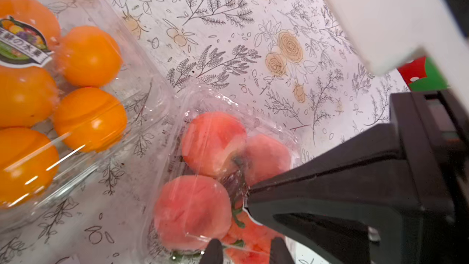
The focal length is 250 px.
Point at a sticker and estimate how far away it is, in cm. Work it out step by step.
Pixel: (13, 43)
Edge pixels: (5, 18), (24, 67)
Apparent size = sqrt((24 - 5)^2 + (67 - 18)^2) = 53 px
Actual size ≈ 2.4 cm
Depth = focal length * actual size / apparent size = 250 * 2.4 / 53 = 11.3 cm
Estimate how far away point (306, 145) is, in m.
0.247
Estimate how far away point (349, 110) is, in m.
0.312
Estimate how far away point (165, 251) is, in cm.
14.4
